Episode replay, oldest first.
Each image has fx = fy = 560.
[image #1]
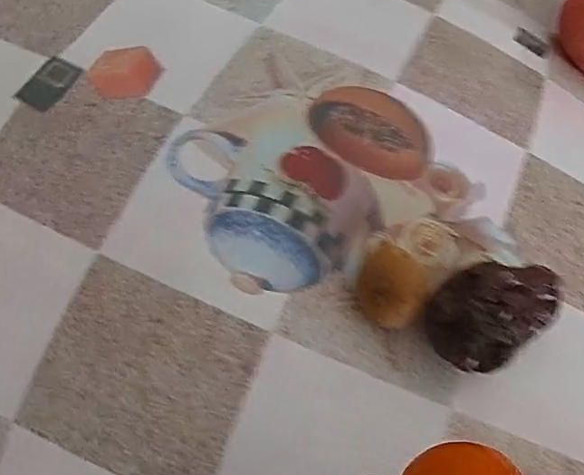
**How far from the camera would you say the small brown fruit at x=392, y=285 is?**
17.1cm.

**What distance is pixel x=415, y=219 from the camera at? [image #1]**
20.4cm.

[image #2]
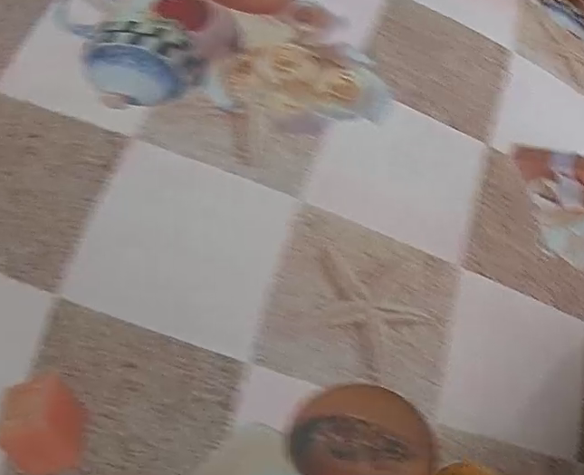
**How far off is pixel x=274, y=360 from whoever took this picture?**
17.1cm.

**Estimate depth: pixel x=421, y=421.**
17.4cm.

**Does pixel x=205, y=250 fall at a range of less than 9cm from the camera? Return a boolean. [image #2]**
False

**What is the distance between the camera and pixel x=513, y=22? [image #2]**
26.1cm.

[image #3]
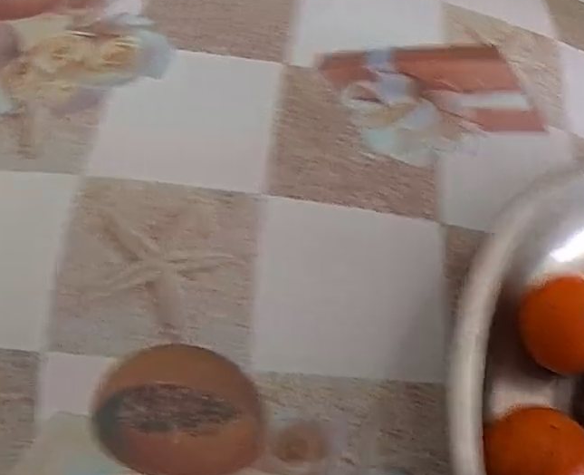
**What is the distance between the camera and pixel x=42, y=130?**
18.8cm.

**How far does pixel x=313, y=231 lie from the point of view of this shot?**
18.8cm.

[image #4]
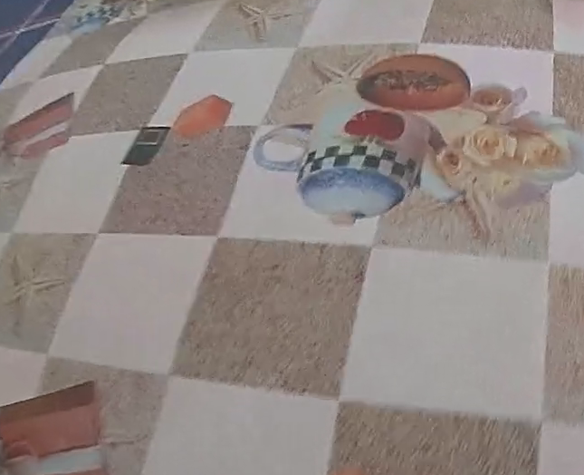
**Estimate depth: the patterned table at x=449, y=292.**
18.6cm.

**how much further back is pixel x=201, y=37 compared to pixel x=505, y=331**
14.6cm.

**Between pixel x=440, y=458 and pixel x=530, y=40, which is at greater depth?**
Pixel x=530, y=40.

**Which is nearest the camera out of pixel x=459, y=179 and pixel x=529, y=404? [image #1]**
Pixel x=529, y=404.

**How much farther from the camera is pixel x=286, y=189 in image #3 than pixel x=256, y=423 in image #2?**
3.1cm.

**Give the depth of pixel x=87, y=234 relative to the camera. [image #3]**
17.4cm.

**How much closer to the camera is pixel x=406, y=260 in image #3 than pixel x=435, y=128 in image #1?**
3.5cm.

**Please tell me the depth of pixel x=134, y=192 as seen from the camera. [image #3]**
18.3cm.

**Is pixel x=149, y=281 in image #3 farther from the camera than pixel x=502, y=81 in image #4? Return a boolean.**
False

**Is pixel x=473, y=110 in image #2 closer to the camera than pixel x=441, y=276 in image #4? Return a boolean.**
False

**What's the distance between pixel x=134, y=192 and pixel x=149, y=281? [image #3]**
3.2cm.

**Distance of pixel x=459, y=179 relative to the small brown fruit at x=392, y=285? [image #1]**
6.9cm.

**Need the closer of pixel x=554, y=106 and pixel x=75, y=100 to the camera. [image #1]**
Pixel x=75, y=100.

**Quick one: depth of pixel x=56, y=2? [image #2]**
20.5cm.

